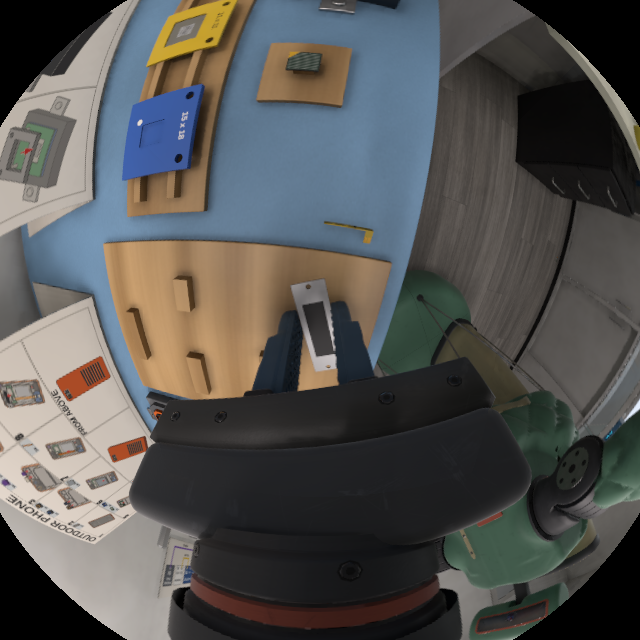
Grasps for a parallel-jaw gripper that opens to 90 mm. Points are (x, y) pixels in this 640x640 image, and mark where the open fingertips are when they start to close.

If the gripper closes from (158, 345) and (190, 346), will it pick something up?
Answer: No

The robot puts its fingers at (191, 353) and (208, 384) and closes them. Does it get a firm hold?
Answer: No

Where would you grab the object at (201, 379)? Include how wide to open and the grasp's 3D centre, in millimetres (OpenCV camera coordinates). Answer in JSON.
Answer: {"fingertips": [[183, 368], [219, 375]], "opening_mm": 37, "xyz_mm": [-106, 46, 176]}

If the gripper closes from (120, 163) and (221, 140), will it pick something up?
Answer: Yes

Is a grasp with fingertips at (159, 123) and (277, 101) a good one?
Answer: No

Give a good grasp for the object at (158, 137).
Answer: [[121, 156], [222, 130]]

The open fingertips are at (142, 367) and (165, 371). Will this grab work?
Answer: No

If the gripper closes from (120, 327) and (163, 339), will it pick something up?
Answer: Yes

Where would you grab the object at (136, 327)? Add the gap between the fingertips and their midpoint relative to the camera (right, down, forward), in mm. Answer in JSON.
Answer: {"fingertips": [[128, 330], [153, 336]], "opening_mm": 33, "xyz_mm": [-160, 12, 156]}

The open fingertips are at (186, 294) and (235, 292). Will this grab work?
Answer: No

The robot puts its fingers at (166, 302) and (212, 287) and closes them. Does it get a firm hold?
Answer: Yes

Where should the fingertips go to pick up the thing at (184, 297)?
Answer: [[166, 290], [207, 294]]

